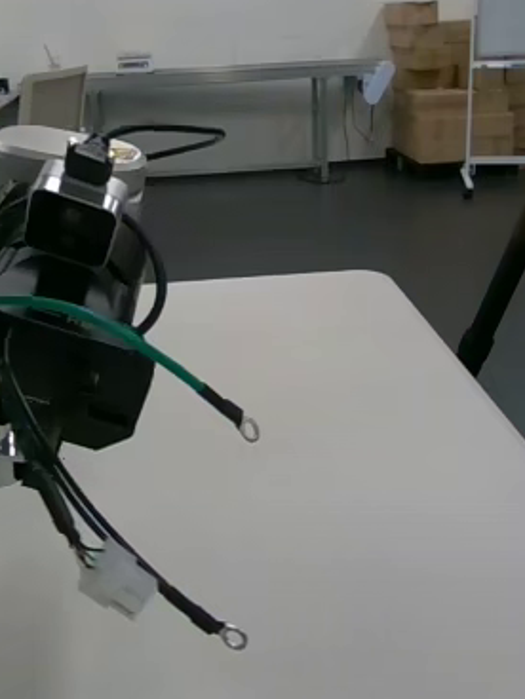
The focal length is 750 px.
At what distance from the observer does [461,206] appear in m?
4.298

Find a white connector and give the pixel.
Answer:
(120,582)

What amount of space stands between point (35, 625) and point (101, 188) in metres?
0.348

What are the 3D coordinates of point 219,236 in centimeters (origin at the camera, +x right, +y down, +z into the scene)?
(-22.7, -60.4, 392.5)

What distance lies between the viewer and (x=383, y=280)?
46.35 inches

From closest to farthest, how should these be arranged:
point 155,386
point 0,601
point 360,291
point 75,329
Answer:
point 75,329, point 0,601, point 155,386, point 360,291

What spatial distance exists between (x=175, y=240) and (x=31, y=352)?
3.592 m

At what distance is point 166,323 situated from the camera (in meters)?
1.058

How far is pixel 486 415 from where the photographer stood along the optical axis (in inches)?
31.35

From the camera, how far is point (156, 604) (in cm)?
56.0

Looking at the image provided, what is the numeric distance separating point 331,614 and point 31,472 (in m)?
0.296

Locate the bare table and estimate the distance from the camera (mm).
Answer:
[358,496], 675 mm

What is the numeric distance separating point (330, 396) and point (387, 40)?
456.9 centimetres

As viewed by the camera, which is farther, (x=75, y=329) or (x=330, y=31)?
(x=330, y=31)

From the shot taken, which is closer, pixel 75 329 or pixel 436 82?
pixel 75 329

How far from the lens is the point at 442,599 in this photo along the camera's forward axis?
1.833 feet

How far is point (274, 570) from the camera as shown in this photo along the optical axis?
1.940 feet

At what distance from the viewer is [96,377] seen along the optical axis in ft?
1.203

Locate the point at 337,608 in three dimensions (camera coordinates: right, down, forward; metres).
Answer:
(0.052, 0.180, 0.553)
